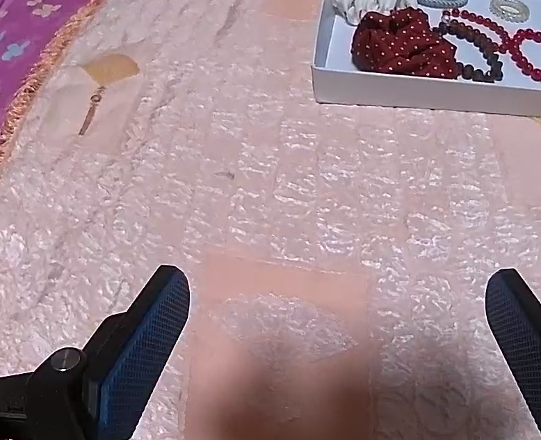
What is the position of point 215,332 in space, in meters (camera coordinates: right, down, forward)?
(-0.031, 0.061, 0.229)

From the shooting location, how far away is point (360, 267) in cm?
23.6

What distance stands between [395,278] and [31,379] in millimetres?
194

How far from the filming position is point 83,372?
77 mm

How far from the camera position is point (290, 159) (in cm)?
28.5

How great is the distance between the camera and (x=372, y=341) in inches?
8.37

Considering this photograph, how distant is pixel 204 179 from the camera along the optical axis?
11.31 inches

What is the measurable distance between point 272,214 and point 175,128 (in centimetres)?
11.3

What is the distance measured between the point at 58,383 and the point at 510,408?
0.661ft

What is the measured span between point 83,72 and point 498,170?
383 mm

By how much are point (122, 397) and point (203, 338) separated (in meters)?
0.153

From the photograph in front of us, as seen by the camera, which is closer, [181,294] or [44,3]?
[181,294]

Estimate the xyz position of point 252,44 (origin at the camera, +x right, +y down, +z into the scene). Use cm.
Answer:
(-2.0, -15.5, 35.9)

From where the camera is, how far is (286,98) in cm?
31.6

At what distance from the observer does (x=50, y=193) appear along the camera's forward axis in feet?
0.997

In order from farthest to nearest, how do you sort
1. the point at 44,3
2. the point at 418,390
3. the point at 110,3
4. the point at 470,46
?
the point at 44,3 > the point at 110,3 > the point at 470,46 > the point at 418,390

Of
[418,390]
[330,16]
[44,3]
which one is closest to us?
[418,390]

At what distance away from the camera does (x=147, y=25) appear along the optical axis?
412 mm

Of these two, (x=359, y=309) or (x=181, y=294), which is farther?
(x=359, y=309)

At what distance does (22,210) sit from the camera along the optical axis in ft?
0.985

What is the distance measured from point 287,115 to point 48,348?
231mm

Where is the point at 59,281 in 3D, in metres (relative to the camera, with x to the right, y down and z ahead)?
(-0.141, 0.044, 0.260)

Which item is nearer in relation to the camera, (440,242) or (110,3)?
(440,242)
